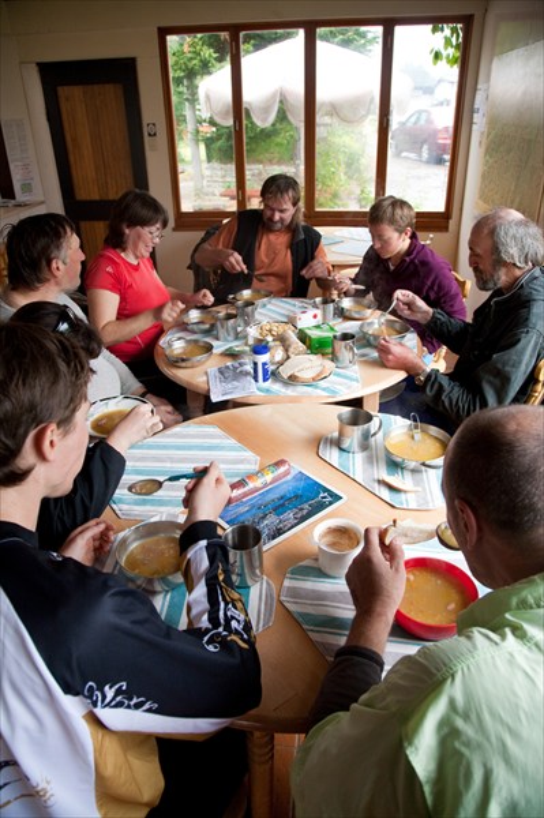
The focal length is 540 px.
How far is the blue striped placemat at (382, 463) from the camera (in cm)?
146.7
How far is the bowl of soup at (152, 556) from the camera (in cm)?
118.4
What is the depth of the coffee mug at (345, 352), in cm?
218.6
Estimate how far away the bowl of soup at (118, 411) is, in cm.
188.8
